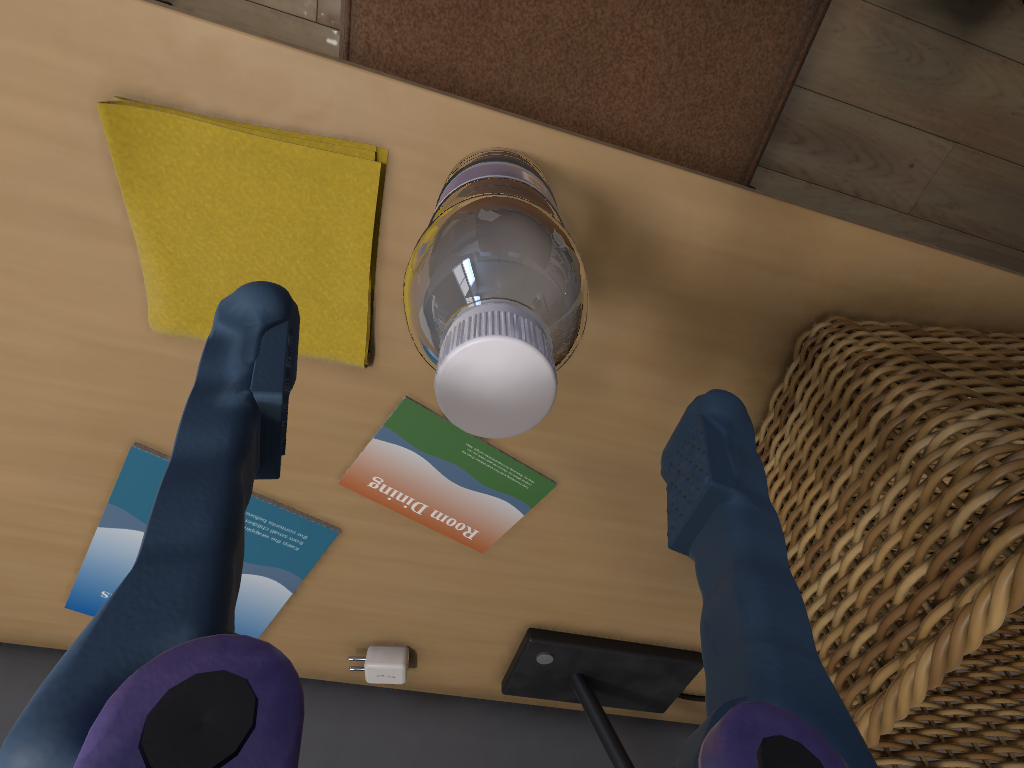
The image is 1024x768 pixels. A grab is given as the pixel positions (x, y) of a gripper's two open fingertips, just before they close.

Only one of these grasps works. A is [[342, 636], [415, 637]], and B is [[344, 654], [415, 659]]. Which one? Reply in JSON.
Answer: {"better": "B", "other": "misses"}

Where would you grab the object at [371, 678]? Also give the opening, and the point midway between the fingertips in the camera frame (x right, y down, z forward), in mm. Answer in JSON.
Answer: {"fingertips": [[345, 647], [413, 666]], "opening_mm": 77, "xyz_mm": [-139, 290, 538]}

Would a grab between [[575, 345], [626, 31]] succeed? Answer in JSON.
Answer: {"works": false, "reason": "finger_hits_object"}

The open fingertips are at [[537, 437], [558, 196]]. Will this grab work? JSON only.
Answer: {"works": true}

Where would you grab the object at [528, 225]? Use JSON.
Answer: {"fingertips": [[405, 331], [586, 330]]}

